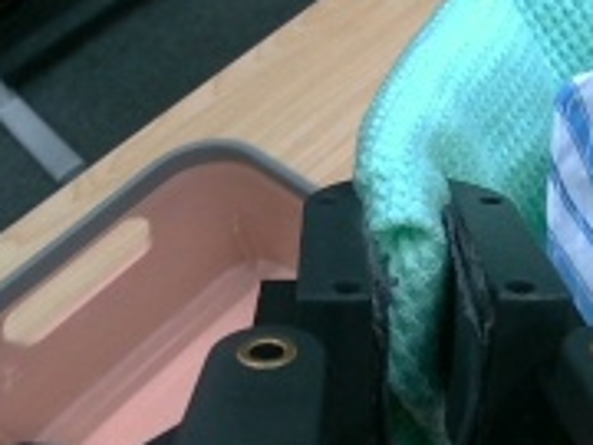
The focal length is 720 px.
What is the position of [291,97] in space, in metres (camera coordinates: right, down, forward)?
(-0.002, -0.086, 0.500)

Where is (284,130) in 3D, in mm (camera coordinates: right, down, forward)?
(-7, -61, 480)

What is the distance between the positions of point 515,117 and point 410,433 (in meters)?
0.05

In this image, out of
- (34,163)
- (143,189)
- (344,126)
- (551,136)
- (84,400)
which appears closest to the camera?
(551,136)

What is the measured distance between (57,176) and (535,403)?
157.1 cm

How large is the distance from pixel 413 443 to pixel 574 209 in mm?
43

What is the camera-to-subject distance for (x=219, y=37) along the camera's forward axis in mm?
1776

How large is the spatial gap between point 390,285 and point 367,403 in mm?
18

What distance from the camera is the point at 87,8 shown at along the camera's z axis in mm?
2009

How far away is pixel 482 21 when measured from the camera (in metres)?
0.12

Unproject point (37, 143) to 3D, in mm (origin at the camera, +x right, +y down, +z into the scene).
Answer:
(-566, -173, 1635)

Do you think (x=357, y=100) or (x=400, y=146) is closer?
(x=400, y=146)

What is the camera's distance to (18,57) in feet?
6.33

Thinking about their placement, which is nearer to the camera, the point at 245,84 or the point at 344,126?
the point at 344,126

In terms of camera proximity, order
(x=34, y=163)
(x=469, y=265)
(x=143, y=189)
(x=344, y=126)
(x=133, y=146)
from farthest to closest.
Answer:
1. (x=34, y=163)
2. (x=133, y=146)
3. (x=344, y=126)
4. (x=143, y=189)
5. (x=469, y=265)

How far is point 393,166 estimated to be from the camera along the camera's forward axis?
98 millimetres

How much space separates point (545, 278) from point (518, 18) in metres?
0.06

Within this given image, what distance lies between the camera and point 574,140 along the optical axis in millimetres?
108

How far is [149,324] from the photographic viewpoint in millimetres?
385

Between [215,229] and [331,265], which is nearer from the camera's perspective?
[331,265]

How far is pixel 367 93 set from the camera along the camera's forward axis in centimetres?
48.2

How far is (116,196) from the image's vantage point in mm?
344

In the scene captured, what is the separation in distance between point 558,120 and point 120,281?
28.6 cm
